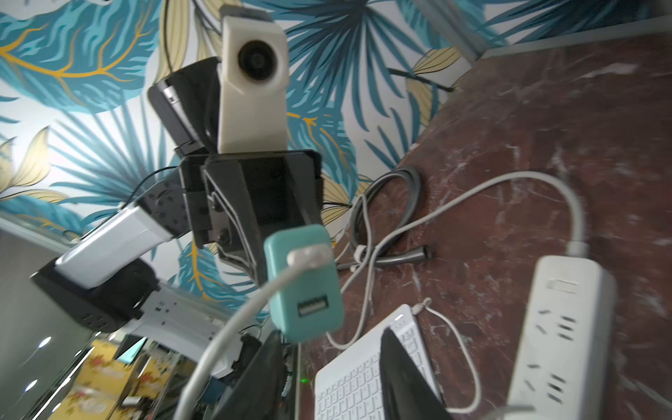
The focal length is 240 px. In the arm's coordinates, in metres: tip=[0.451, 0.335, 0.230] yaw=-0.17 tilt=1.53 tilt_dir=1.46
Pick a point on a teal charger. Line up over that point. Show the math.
Teal charger: at (306, 307)
Going straight down, the gripper lands at: (331, 341)
Offset right in the picture ≈ 0.008 m (measured parallel to the ground, though from here the point appears left of the landing spot)
Offset up in the picture ≈ 0.002 m
Picture right, in the arm's axes = (cos(yaw), sin(yaw)) = (cos(-0.17), sin(-0.17)) = (0.986, -0.169)
Picture up, in the arm's axes = (-sin(yaw), cos(yaw)) = (0.169, 0.986)
Move = offset right * picture right + offset up * picture up = 0.008 * (0.986, -0.169) + 0.002 * (0.169, 0.986) = (0.008, 0.001) m
New position = tip + move = (0.451, 0.335) + (0.008, 0.001) = (0.459, 0.336) m
Length of the move = sqrt(0.008^2 + 0.001^2) = 0.008 m
Lined up before the move (within 0.02 m)? 0.008 < 0.02, so yes
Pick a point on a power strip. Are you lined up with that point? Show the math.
Power strip: at (563, 347)
Going straight down, the gripper lands at: (331, 341)
Offset right in the picture ≈ 0.043 m
Offset up in the picture ≈ 0.046 m (measured parallel to the ground, though from here the point appears below the landing spot)
Picture right, in the arm's axes = (cos(yaw), sin(yaw)) = (cos(-0.17), sin(-0.17)) = (0.986, -0.169)
Picture up, in the arm's axes = (-sin(yaw), cos(yaw)) = (0.169, 0.986)
Move = offset right * picture right + offset up * picture up = 0.043 * (0.986, -0.169) + 0.046 * (0.169, 0.986) = (0.050, 0.038) m
New position = tip + move = (0.451, 0.335) + (0.050, 0.038) = (0.501, 0.373) m
Length of the move = sqrt(0.050^2 + 0.038^2) = 0.063 m
Lined up (within 0.02 m)? 0.063 >= 0.02, so no
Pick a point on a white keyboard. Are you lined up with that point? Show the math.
White keyboard: at (348, 396)
Going straight down, the gripper lands at: (331, 341)
Offset right in the picture ≈ -0.237 m (measured parallel to the ground, though from here the point appears right of the landing spot)
Offset up in the picture ≈ 0.118 m (measured parallel to the ground, though from here the point appears below the landing spot)
Picture right, in the arm's axes = (cos(yaw), sin(yaw)) = (cos(-0.17), sin(-0.17)) = (0.986, -0.169)
Picture up, in the arm's axes = (-sin(yaw), cos(yaw)) = (0.169, 0.986)
Move = offset right * picture right + offset up * picture up = -0.237 * (0.986, -0.169) + 0.118 * (0.169, 0.986) = (-0.214, 0.156) m
New position = tip + move = (0.451, 0.335) + (-0.214, 0.156) = (0.237, 0.491) m
Length of the move = sqrt((-0.214)^2 + 0.156^2) = 0.265 m
Lined up (within 0.02 m)? 0.265 >= 0.02, so no
